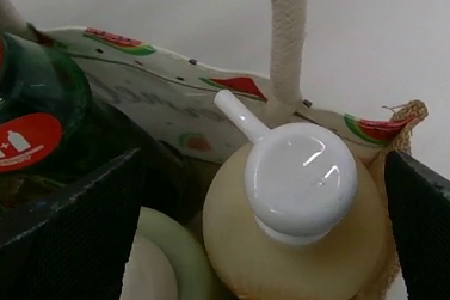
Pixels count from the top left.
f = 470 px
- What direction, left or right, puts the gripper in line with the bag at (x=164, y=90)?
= left
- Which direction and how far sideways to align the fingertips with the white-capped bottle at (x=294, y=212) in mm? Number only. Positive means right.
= +9
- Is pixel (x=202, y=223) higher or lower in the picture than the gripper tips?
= lower
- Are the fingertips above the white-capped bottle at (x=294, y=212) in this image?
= yes
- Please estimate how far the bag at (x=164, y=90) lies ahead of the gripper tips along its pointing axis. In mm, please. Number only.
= 60
